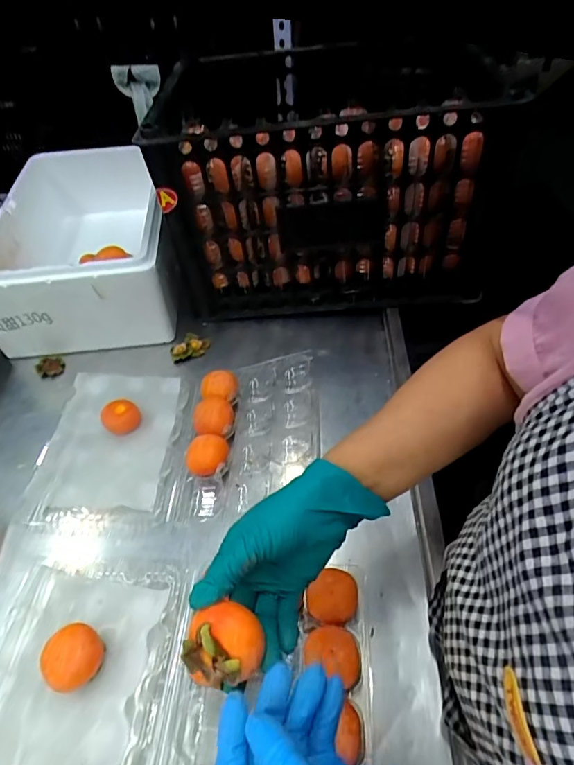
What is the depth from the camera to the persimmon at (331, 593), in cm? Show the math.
Opposite edges: (331, 567), (331, 624)
Actual size across the view ≈ 5.6 cm
Apparent size = 624 - 567 = 57 px
Focal length ≈ 460 px
Depth = focal length × actual size / apparent size = 460 × 5.6 / 57 = 45.2 cm
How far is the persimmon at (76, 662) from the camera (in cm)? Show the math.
Opposite edges: (72, 622), (72, 691)
Actual size across the view ≈ 6.4 cm
Apparent size = 691 - 622 = 69 px
Depth = focal length × actual size / apparent size = 460 × 6.4 / 69 = 42.7 cm
